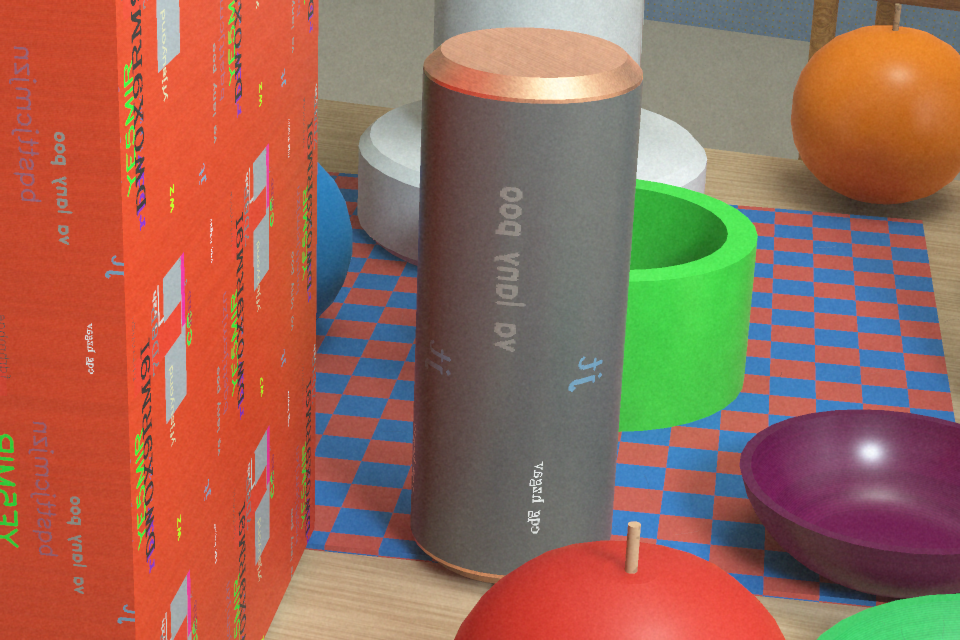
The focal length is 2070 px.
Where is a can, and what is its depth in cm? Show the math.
Location: (521, 293)
Opposite edges: (416, 302), (626, 308)
Size in pixels = sqrt((626 - 416)^2 + (308 - 302)^2) = 210 px
Physical size ≈ 5.2 cm
Distance = focal length * physical size / size in pixels = 2070 * 5.2 / 210 = 51.3 cm
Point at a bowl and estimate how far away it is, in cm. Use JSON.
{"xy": [862, 497], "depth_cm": 56.9}
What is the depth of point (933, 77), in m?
0.777
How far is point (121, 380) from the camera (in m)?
0.365
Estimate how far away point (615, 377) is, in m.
0.519
